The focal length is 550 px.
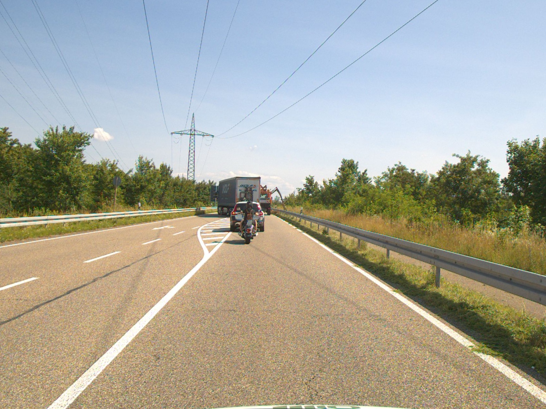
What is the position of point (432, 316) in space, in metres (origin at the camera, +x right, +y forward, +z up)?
(2.28, 7.84, -1.53)

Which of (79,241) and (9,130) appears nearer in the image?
(79,241)

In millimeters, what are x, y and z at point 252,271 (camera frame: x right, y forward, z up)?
(-454, 12208, -1410)

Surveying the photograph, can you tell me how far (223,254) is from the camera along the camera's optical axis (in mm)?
16137

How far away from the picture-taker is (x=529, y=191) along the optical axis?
104 ft

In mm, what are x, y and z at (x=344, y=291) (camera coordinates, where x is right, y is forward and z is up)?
(1233, 9432, -1426)

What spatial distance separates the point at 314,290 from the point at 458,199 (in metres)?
33.9

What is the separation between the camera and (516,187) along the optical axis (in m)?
31.8

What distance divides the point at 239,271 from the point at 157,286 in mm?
2743

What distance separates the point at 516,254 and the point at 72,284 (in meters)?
10.4

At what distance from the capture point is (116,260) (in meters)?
14.1

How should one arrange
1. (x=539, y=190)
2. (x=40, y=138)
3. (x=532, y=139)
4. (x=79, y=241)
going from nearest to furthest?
(x=79, y=241), (x=539, y=190), (x=532, y=139), (x=40, y=138)

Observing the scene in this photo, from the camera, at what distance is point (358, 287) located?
33.0 feet

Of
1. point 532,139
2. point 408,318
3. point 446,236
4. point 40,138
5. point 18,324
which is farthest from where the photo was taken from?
point 40,138

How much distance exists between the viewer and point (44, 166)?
129 ft

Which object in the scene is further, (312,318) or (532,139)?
(532,139)

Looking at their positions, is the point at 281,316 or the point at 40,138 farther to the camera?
the point at 40,138

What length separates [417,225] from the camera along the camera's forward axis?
24998 millimetres

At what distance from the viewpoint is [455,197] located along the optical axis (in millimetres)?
40947

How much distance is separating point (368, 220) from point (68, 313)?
85.2 ft

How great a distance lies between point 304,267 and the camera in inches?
522

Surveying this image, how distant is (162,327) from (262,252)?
402 inches

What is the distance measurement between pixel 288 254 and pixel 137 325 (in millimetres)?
9961
